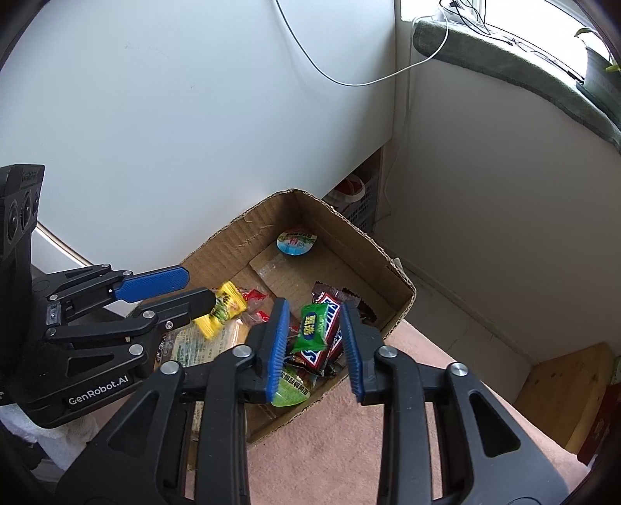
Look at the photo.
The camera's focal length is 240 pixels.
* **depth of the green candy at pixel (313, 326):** 182 millimeters
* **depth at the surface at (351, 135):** 428 millimeters
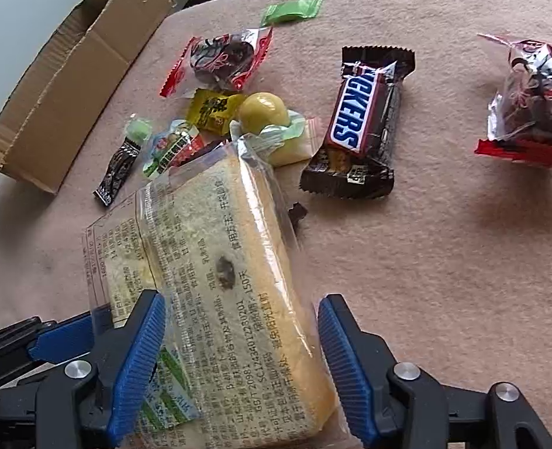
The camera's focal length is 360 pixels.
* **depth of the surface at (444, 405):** 67 millimeters
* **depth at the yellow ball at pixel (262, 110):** 174 millimeters
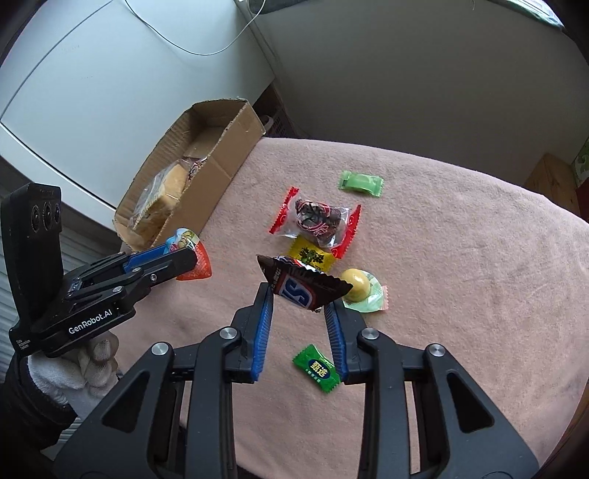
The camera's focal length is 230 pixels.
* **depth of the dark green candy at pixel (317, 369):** 177 millimeters
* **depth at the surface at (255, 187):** 287 millimeters
